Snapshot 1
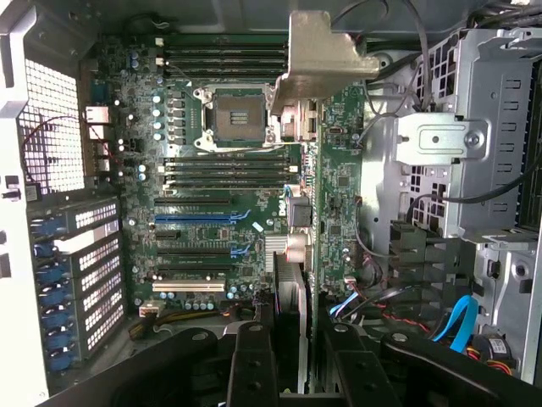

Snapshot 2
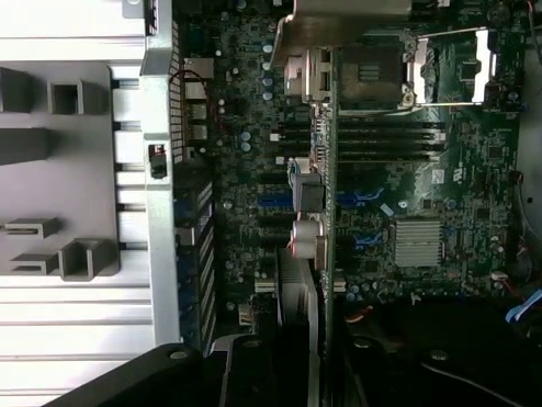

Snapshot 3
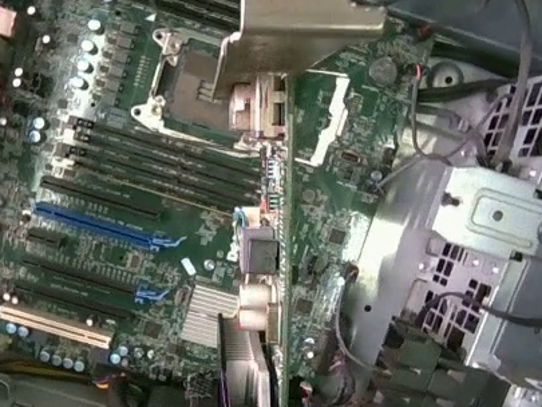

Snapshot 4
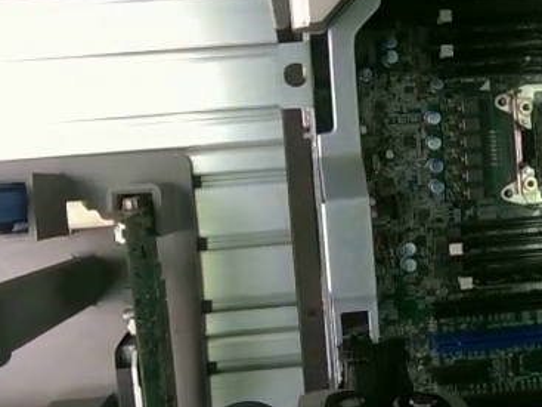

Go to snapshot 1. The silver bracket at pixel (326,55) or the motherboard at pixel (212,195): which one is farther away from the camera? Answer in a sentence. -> Of the silver bracket at pixel (326,55) and the motherboard at pixel (212,195), the one farther from the camera is the motherboard.
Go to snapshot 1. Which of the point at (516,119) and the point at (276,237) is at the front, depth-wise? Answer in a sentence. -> Between the point at (516,119) and the point at (276,237), the one that comes first in depth is the point at (516,119).
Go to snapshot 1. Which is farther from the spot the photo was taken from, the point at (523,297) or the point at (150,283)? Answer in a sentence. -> Between the point at (523,297) and the point at (150,283), the greater distance from the camera belongs to the point at (150,283).
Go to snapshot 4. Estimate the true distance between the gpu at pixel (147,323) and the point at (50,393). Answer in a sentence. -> A string stretched from the gpu at pixel (147,323) to the point at (50,393) would measure 11.8 cm.
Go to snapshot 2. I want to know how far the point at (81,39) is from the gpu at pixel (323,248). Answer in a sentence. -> The estimated distance from the gpu at pixel (323,248) to the point at (81,39) is 37.1 cm.
